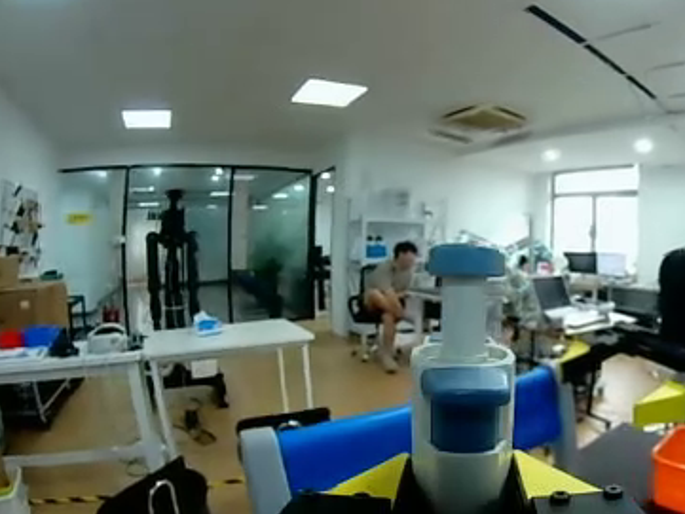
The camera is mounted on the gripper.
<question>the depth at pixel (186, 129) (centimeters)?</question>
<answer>474.2cm</answer>
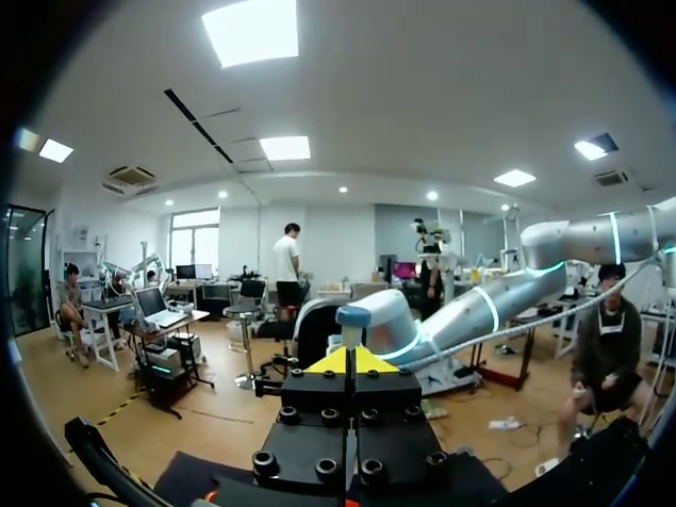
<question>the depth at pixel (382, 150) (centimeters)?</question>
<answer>280.1cm</answer>
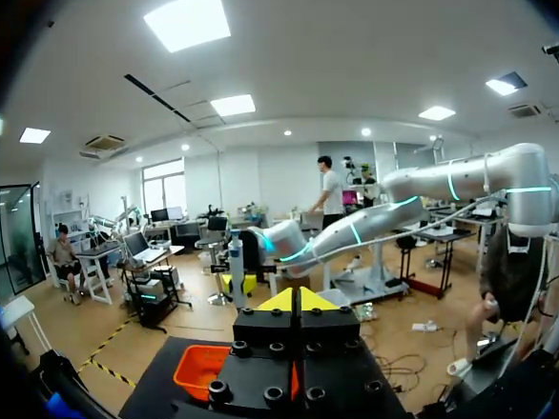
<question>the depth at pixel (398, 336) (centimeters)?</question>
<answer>122.6cm</answer>
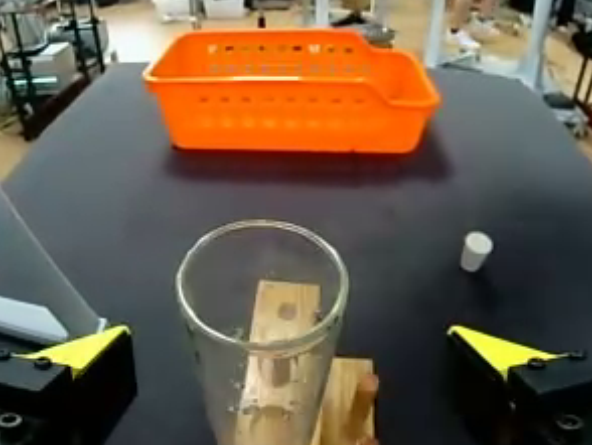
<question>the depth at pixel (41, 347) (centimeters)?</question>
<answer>26.1cm</answer>
